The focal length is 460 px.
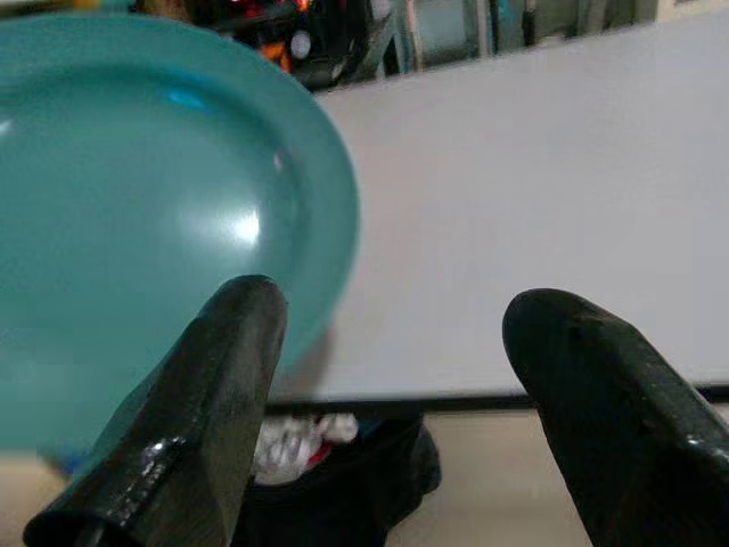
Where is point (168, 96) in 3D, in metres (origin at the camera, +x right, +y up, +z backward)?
(-0.091, 0.079, -0.212)

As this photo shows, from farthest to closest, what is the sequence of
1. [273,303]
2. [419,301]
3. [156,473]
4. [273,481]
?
1. [273,481]
2. [419,301]
3. [273,303]
4. [156,473]

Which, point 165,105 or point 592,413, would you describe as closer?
point 592,413

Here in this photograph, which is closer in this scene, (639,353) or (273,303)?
(639,353)

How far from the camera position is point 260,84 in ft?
0.680

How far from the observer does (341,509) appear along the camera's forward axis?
32.03 inches

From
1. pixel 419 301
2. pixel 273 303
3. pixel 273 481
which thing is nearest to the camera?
pixel 273 303

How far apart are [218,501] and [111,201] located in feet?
0.551

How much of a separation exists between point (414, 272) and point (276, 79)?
13.1cm

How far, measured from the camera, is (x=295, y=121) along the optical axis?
207 millimetres

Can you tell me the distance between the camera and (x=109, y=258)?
18.4 centimetres

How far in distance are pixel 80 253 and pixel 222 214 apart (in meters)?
0.058

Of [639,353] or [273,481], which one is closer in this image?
[639,353]

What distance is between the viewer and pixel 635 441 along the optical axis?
0.204 ft

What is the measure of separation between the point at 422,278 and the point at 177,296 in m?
0.138

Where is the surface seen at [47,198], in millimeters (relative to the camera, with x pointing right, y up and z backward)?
(-131, 29, -190)

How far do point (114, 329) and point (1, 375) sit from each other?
1.43 inches

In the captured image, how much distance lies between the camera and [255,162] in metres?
0.212

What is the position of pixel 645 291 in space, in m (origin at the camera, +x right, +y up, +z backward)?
(0.139, -0.012, -0.226)

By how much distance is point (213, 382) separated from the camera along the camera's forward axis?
0.063 meters

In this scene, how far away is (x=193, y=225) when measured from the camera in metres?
0.198

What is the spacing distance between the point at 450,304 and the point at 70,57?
0.696 feet

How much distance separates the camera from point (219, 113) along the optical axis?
0.699ft
